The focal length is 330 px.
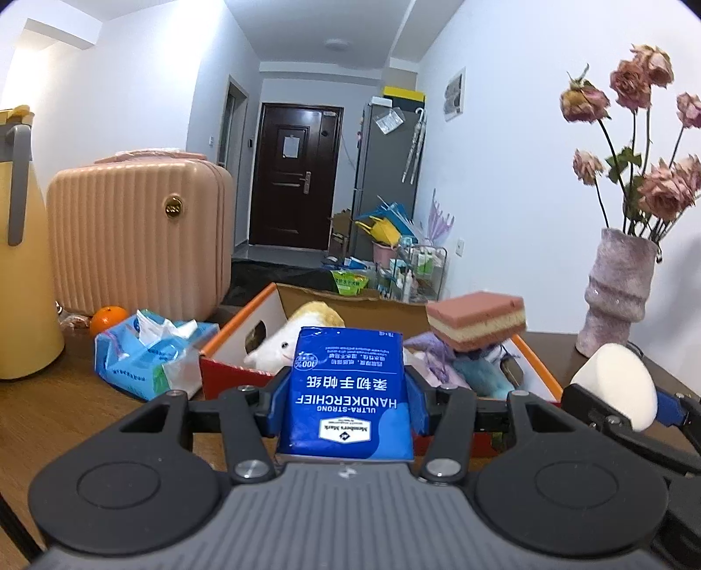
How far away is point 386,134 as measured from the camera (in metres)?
2.680

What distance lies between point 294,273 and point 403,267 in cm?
109.6

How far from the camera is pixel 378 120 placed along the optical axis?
2639 mm

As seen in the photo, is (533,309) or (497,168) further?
(497,168)

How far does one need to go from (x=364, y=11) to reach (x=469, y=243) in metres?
2.420

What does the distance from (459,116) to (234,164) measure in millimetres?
2766

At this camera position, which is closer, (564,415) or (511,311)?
(564,415)

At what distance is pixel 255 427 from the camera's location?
0.255ft

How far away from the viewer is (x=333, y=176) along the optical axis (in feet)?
14.318

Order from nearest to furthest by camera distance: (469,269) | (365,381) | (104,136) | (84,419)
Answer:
(365,381), (84,419), (469,269), (104,136)

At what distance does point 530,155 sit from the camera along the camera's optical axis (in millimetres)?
1077

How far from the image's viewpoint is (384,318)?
1.516ft

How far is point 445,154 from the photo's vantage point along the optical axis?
2103 mm

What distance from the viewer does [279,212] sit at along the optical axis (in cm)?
450.4

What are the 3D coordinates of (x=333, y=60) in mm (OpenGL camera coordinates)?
(-205, 3021, -3484)

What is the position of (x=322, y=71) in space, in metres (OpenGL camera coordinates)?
(-0.353, 2.968, -3.675)

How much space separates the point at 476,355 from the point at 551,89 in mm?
1185

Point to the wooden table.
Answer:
(53, 417)
